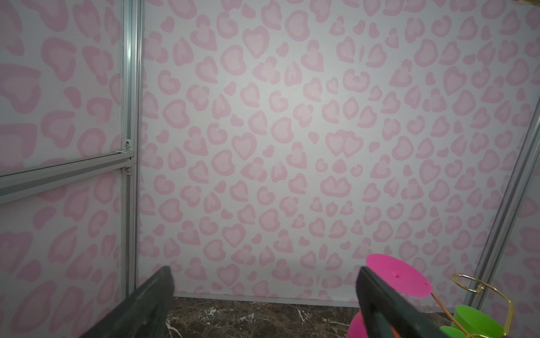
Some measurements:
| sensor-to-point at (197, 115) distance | 20.7 in. |
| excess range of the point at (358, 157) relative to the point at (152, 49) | 4.2 in. |
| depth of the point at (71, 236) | 15.0 in. |
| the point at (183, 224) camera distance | 22.7 in. |
